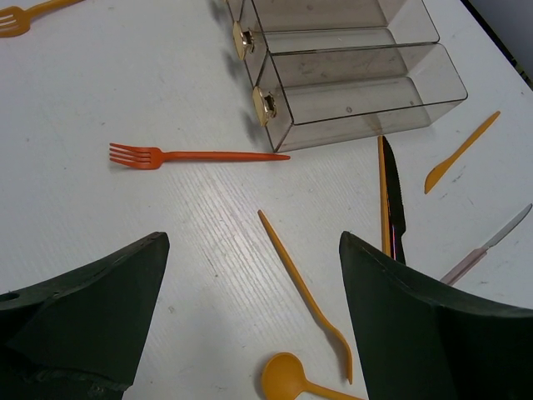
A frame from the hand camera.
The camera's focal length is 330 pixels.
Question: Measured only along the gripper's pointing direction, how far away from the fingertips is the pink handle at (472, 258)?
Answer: Looks like 10.7 centimetres.

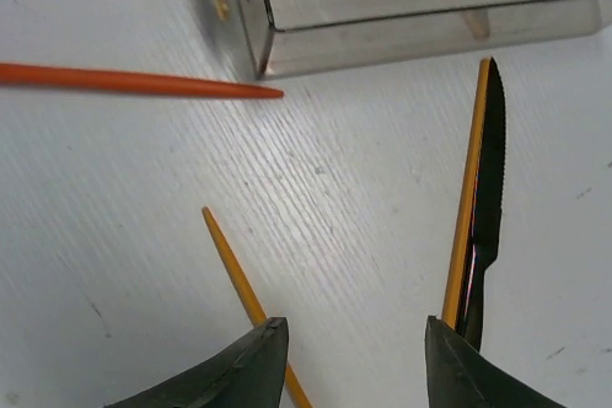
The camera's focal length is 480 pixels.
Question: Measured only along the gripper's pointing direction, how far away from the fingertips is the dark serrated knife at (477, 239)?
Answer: Looks like 11.5 centimetres.

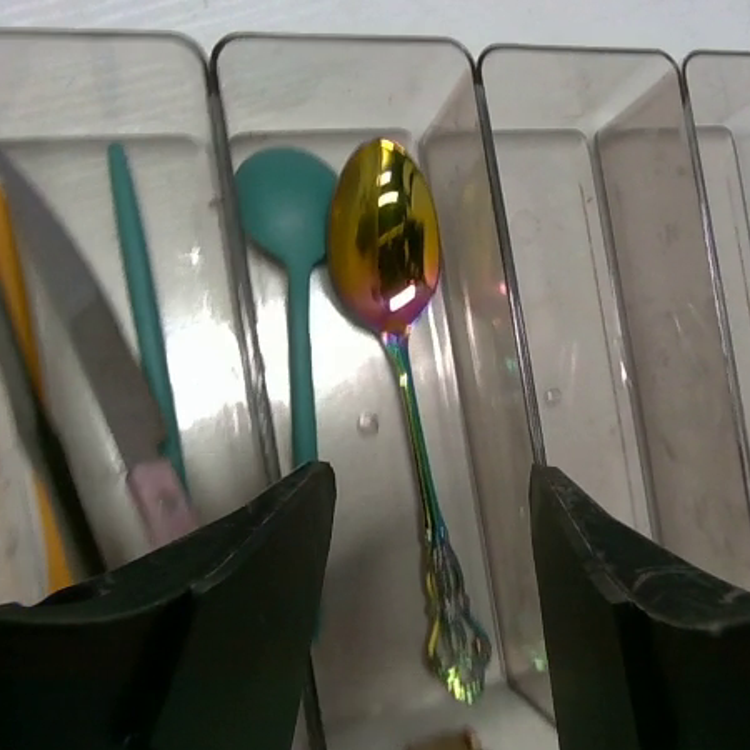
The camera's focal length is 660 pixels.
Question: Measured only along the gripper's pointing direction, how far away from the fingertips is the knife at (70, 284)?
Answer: Looks like 7.7 centimetres.

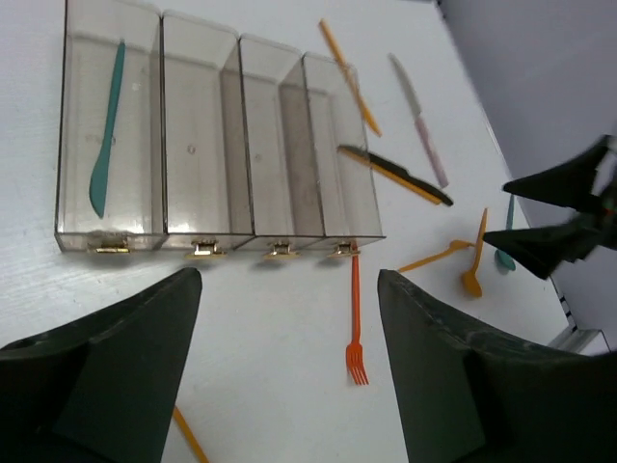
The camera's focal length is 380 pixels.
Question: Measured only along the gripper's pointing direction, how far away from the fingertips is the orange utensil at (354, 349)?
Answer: Looks like 9.7 centimetres.

